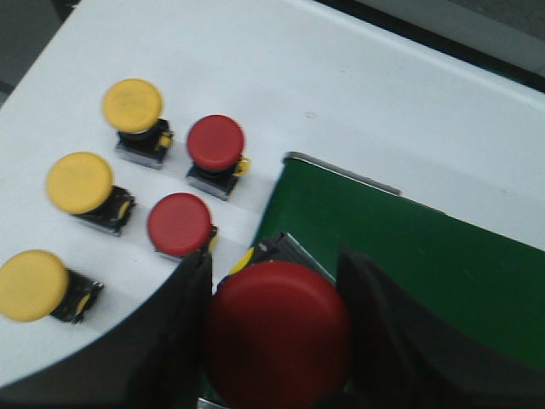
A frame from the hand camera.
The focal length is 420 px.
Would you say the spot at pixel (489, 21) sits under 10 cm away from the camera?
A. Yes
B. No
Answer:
B
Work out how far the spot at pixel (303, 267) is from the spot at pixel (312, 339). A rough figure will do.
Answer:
2 cm
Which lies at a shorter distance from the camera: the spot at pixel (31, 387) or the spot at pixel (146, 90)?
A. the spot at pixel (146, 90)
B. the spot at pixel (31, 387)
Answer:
B
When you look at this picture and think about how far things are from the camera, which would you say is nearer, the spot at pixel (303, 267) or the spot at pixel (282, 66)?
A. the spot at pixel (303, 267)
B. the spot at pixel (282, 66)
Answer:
A
